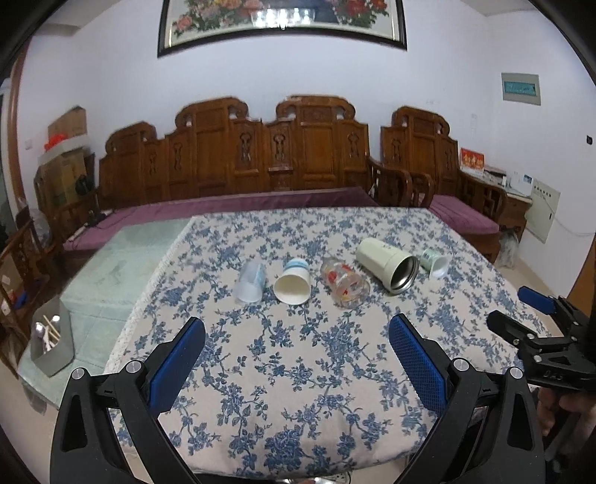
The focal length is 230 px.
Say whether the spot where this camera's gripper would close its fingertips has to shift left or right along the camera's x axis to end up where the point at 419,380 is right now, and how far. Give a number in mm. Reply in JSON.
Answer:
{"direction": "right", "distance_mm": 51}

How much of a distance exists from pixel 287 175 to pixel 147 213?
3.128 feet

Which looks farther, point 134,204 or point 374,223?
point 134,204

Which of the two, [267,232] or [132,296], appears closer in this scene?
[132,296]

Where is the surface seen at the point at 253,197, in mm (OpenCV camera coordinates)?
(-268, -337, 1341)

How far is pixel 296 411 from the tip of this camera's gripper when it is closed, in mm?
223

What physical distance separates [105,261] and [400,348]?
2.825ft

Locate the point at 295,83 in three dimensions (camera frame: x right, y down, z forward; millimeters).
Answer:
(-12, -1121, 1208)

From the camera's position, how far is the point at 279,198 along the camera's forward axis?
1.321 meters

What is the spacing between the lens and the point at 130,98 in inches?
42.96

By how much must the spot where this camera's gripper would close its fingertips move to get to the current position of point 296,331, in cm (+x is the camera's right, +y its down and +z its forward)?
(-0.2, 10.2, 25.6)

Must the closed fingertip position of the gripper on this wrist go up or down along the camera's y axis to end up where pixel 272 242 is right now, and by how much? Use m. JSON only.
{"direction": "up", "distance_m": 0.065}

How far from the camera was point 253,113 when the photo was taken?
4.254ft

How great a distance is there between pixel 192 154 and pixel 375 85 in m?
1.364

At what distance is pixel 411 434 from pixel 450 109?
2.043 m

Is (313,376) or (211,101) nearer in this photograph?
(313,376)

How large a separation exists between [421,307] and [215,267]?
1.606 ft

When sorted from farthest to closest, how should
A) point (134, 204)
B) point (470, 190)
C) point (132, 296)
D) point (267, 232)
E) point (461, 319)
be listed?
point (134, 204) > point (470, 190) > point (267, 232) > point (132, 296) > point (461, 319)

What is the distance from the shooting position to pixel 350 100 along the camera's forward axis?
127.8cm

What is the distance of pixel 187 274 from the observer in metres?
0.521

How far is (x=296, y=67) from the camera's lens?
115.0cm

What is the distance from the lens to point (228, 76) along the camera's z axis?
1146 millimetres

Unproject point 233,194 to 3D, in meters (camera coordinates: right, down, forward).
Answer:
(-0.423, -0.388, 1.441)

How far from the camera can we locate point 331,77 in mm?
1192

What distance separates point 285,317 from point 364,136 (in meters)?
1.398

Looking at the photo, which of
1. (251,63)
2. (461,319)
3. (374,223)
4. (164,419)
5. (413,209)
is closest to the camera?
(164,419)

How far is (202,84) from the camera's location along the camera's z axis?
115.1 centimetres
